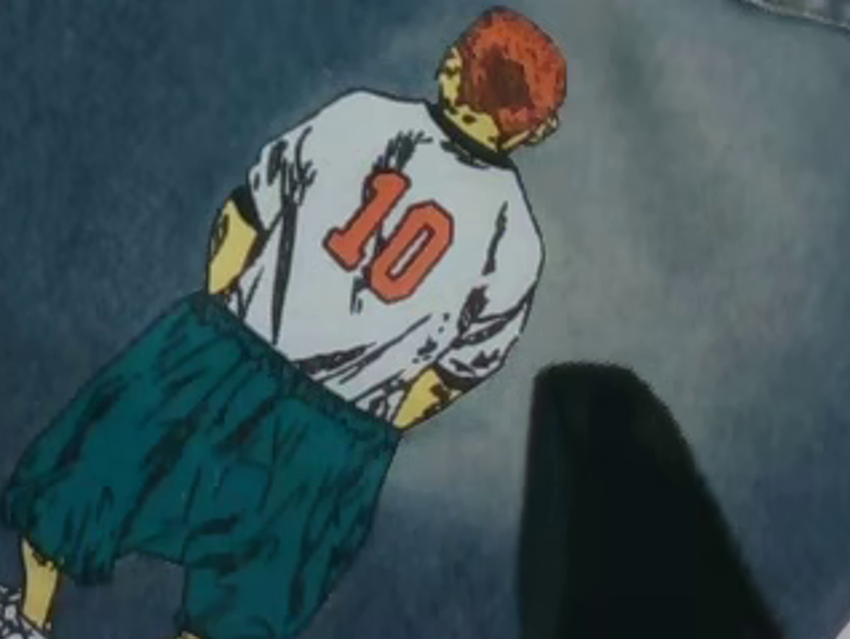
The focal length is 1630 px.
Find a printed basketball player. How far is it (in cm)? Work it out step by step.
Location: (225, 450)
Endpoints: (178, 306), (386, 470)
Apparent size = sqrt((386 - 178)**2 + (470 - 306)**2) = 265 px
Physical size ~ 5.1 cm
Depth = focal length * physical size / apparent size = 1630 * 5.1 / 265 = 31.4 cm
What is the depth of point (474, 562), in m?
0.315
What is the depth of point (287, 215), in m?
0.319
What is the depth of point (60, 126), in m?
0.317
